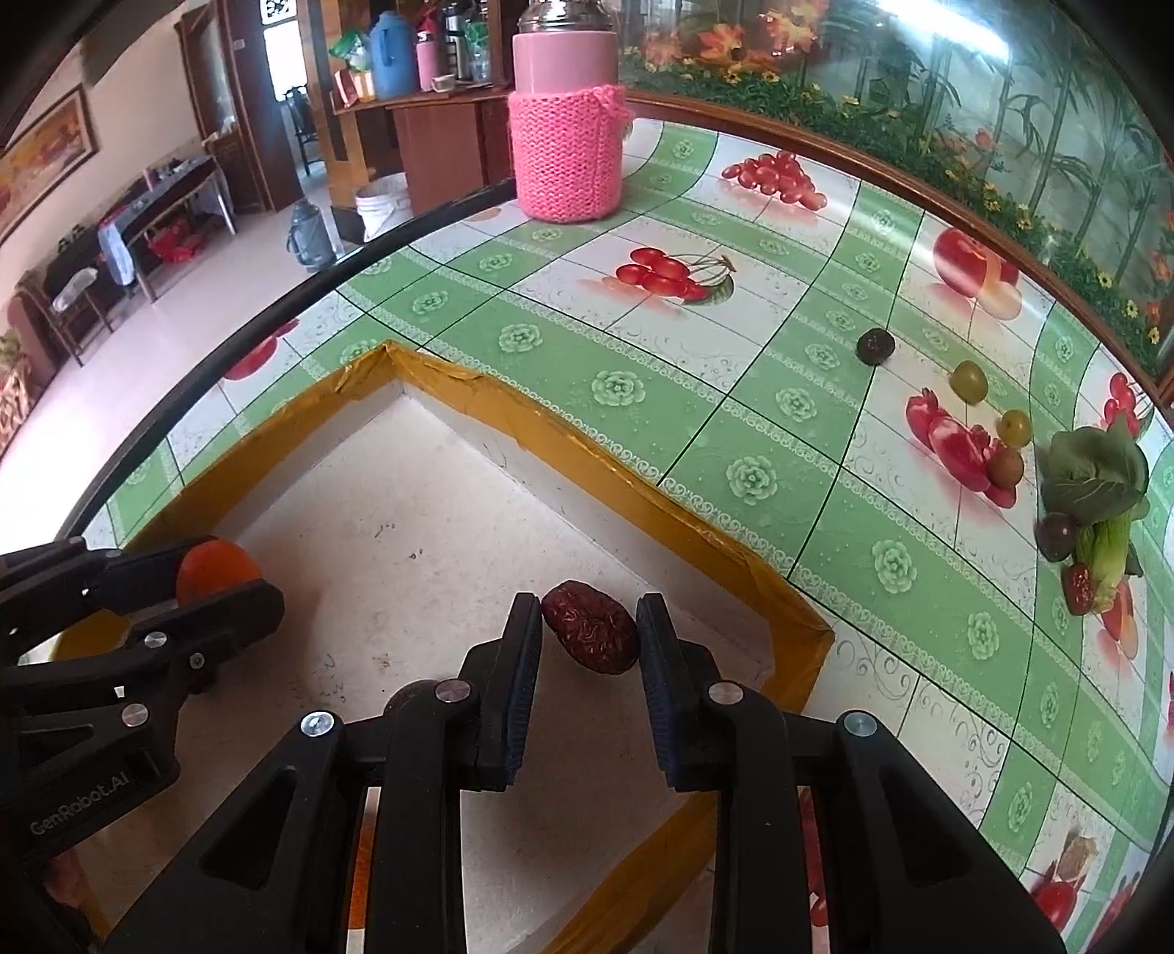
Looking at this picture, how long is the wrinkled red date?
approx. 1.2 inches
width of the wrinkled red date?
approx. 0.8 inches
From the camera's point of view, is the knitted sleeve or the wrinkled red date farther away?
the knitted sleeve
